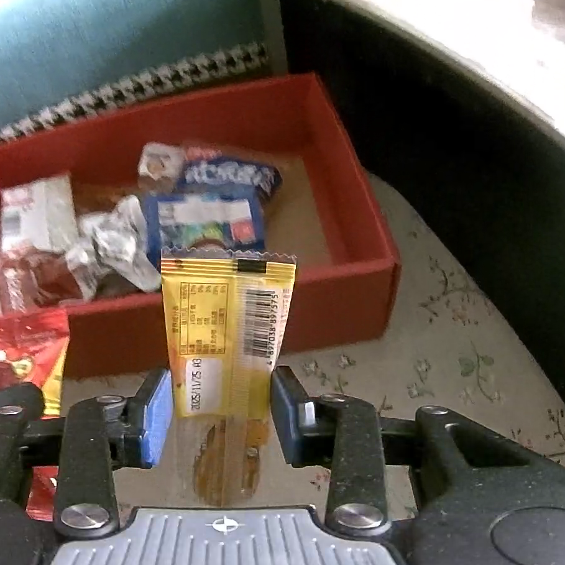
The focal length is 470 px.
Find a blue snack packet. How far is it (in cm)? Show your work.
Position in the image: (227, 220)
Edge pixels: (147, 231), (263, 220)
Size in the image = sqrt((263 - 147)^2 + (231 - 220)^2) = 117 px
Actual size: about 6.8 cm
Depth = focal length * actual size / size in the image = 470 * 6.8 / 117 = 27.3 cm
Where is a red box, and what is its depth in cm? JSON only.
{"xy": [341, 301], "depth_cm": 21.8}
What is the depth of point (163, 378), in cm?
12.7
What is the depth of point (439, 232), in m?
0.281
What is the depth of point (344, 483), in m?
0.066
